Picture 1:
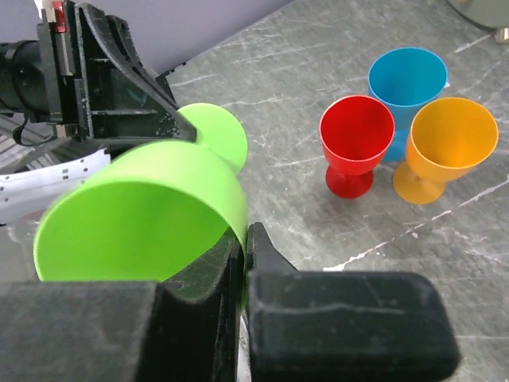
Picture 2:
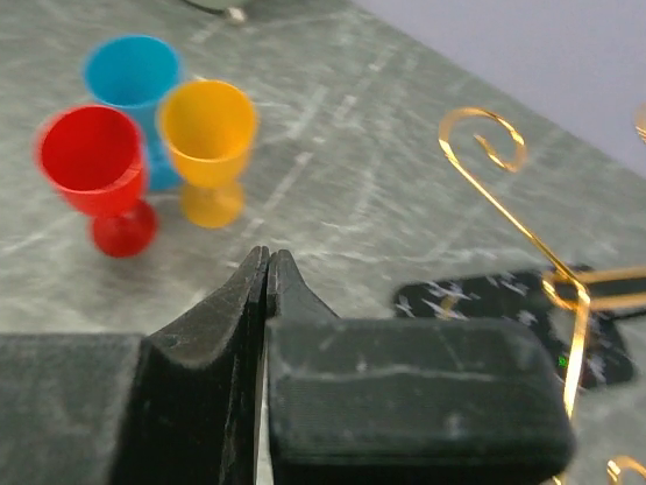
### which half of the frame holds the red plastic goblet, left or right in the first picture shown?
Right

